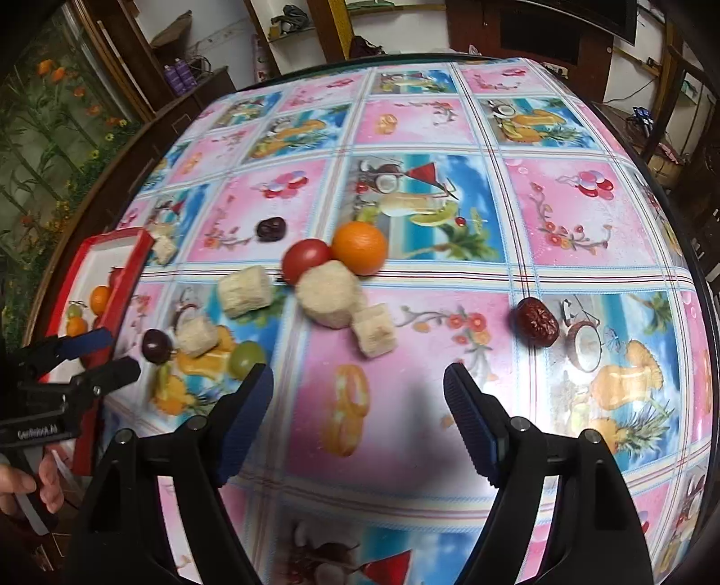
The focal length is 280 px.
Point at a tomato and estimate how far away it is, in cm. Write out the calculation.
Pixel: (311, 252)
Opposite edges: (281, 273), (325, 243)
Span in the image = √((325 − 281)² + (273 − 243)²) = 53 px
True span ≈ 3.3 cm
Distance = focal length × true span / span in the image = 280 × 3.3 / 53 = 17.4 cm
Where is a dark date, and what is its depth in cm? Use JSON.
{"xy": [536, 323], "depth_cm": 12.5}
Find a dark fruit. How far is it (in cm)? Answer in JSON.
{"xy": [156, 344], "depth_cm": 17.0}
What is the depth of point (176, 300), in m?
0.209
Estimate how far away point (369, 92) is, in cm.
31.8
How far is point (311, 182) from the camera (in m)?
0.236
